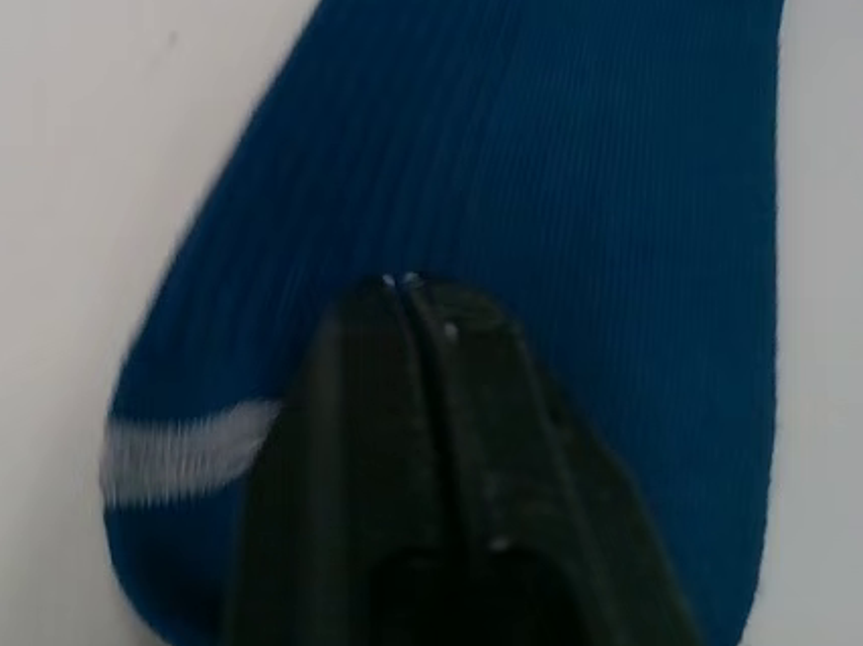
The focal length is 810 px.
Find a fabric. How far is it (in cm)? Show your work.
Position in the image: (521, 102)
Edges: (217, 182), (774, 251)
Size in pixels = √((774 − 217)² + (251 − 182)²) = 561 px
Real size ≈ 7.6 cm
Depth = focal length × real size ÷ size in pixels = 810 × 7.6 ÷ 561 = 11.0 cm
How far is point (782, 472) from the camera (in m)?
0.091
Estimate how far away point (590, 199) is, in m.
0.109
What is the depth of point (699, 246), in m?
0.105
